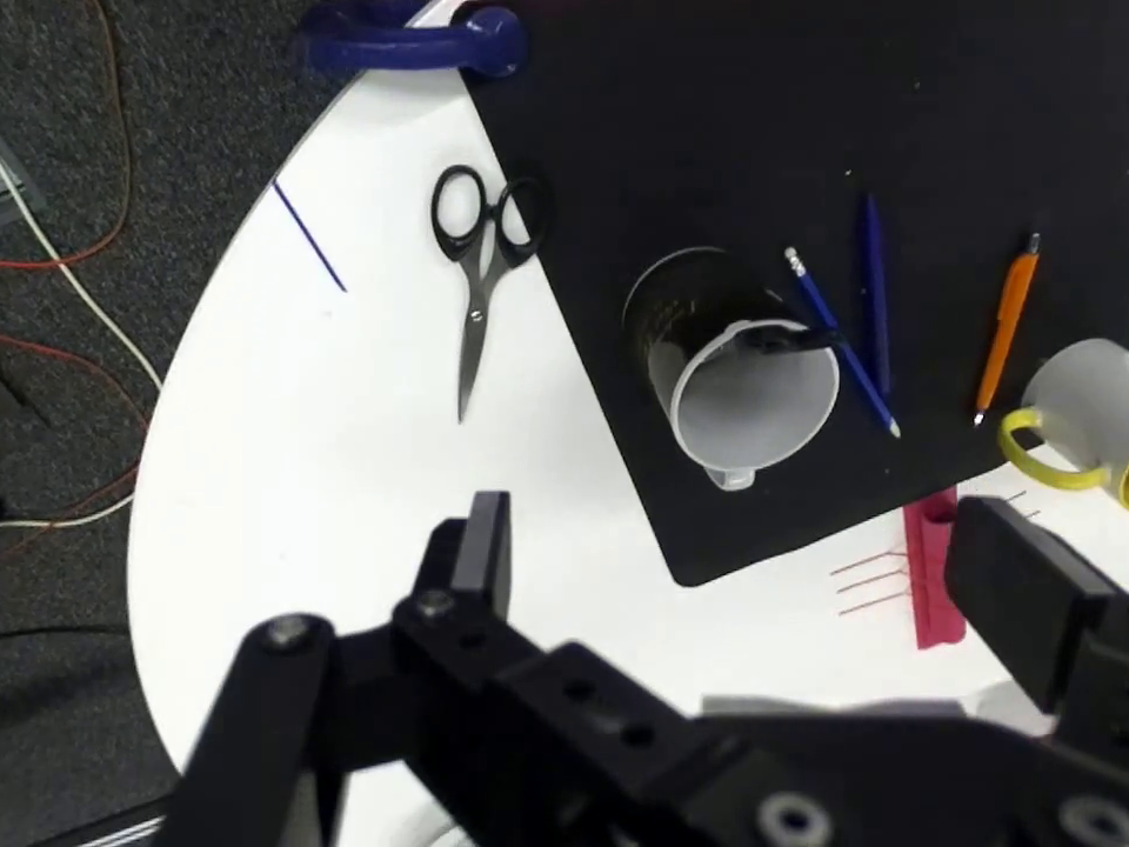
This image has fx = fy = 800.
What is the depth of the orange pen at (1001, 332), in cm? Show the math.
Real span ≈ 13.4 cm
Edge pixels: (973, 420), (1034, 233)
Span in pixels = √((1034 - 973)² + (420 - 233)²) = 197 px
Distance from the camera = focal length · real span / span in pixels = 800 · 13.4 / 197 = 54.4 cm
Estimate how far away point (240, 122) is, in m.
1.038
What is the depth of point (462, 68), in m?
0.382
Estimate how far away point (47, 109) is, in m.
0.984
